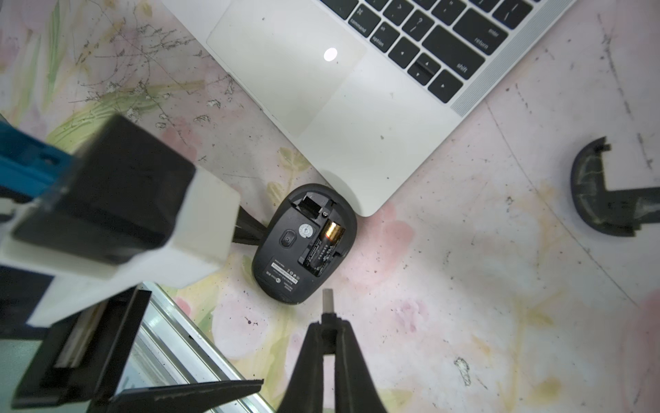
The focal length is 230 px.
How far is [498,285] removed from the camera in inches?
6.15

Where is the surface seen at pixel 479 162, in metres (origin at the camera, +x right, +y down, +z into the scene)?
(0.106, -0.025, 0.160)

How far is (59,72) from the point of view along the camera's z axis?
0.309m

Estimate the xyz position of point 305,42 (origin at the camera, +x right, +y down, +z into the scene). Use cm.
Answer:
(-1.7, -12.3, 19.1)

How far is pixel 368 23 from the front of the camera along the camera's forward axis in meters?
0.175

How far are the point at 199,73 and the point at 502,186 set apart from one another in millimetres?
285

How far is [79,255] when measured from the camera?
67 mm

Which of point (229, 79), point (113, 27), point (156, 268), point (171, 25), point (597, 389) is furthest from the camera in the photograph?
point (113, 27)

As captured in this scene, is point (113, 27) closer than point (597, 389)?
No

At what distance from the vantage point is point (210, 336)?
230 millimetres

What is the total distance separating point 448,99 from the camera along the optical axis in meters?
0.158

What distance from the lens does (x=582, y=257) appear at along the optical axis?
0.469ft

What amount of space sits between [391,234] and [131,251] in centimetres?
15.4

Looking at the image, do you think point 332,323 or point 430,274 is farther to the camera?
point 430,274

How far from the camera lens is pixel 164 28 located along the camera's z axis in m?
0.252

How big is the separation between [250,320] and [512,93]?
0.877ft

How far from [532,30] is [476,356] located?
0.201m

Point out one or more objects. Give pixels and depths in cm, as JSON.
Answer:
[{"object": "silver laptop", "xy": [357, 107], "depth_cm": 17.7}, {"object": "black mouse", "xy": [304, 243], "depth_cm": 16.8}, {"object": "black curved battery cover", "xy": [600, 193], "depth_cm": 13.7}, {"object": "wireless mouse receiver", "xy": [328, 304], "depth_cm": 9.5}]
